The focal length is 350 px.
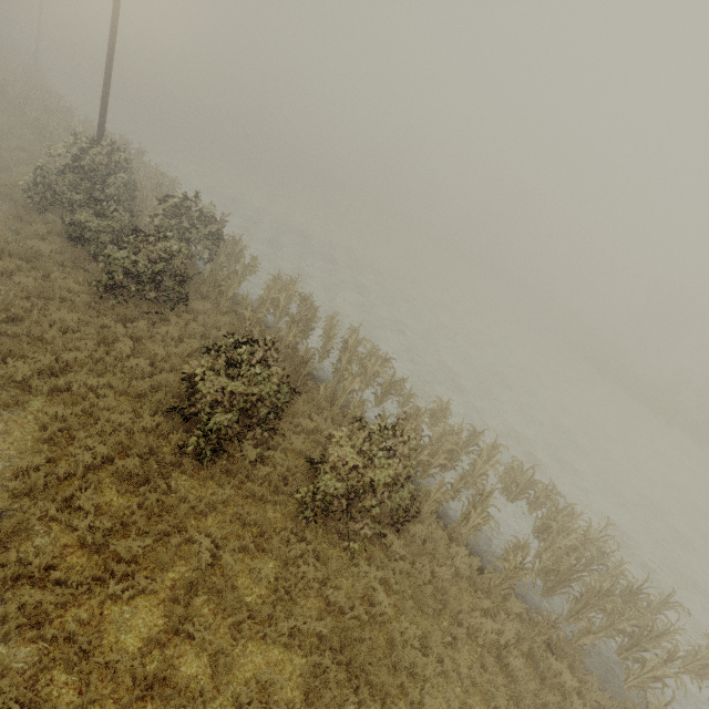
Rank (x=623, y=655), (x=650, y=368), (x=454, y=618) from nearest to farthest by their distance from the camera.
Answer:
(x=454, y=618), (x=623, y=655), (x=650, y=368)

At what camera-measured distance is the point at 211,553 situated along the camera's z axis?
22.7ft

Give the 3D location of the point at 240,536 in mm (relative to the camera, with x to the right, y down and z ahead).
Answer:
(-2380, 3819, 7430)

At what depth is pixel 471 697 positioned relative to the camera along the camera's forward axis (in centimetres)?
664

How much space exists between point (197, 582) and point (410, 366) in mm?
14150

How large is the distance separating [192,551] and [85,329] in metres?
7.22

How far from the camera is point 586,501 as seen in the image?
1494cm

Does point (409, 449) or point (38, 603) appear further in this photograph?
point (409, 449)

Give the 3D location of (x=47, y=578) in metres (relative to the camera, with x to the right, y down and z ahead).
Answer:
(-4.94, 3.60, 5.69)

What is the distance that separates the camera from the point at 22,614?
5.18 meters

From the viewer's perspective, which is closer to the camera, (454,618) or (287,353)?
(454,618)

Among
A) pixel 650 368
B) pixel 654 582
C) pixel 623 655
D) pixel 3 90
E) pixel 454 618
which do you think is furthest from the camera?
pixel 650 368

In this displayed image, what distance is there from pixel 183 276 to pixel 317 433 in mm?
6913

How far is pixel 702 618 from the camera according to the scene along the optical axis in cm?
1184

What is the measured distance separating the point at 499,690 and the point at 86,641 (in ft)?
23.1

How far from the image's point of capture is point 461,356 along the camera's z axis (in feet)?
76.3

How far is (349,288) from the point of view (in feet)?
82.0

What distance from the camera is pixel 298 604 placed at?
21.7 ft
